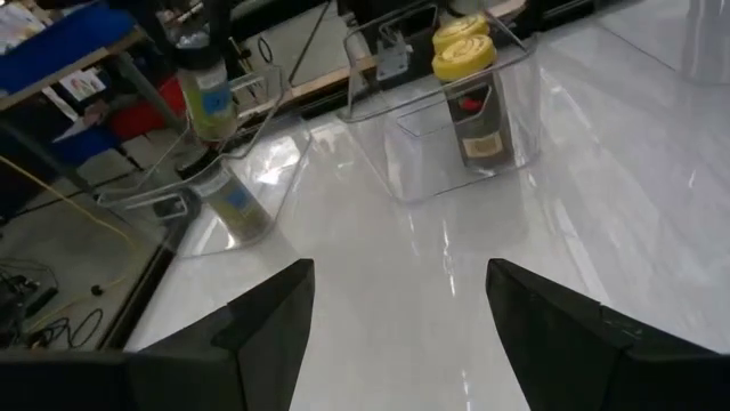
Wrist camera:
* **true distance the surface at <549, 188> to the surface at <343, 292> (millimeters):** 193
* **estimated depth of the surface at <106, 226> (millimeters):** 2991
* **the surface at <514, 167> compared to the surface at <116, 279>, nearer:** surface at <514, 167>
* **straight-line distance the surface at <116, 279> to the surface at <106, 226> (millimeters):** 924
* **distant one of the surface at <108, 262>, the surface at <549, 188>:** surface at <108, 262>
